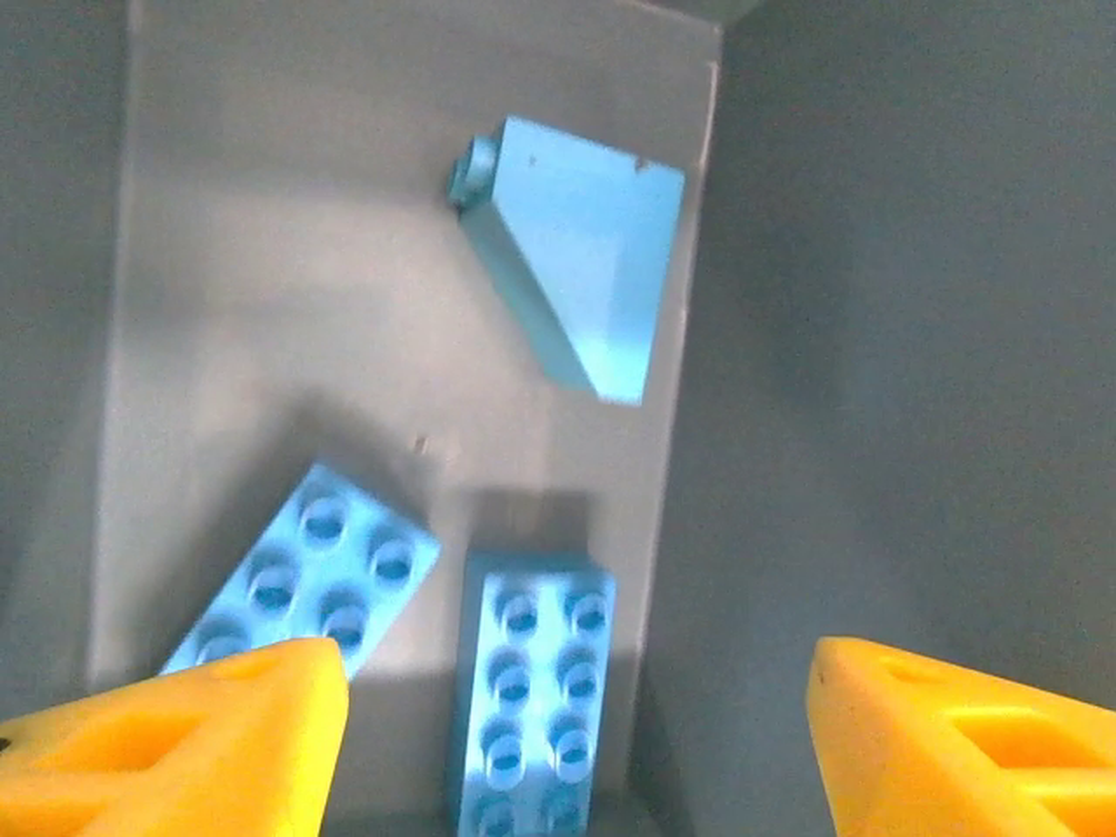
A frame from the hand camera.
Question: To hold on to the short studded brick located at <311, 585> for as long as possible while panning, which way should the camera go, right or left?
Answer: left

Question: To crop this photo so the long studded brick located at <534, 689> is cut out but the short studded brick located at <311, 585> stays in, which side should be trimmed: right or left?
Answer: right

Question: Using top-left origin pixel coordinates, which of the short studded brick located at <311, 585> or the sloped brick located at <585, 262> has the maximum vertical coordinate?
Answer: the short studded brick

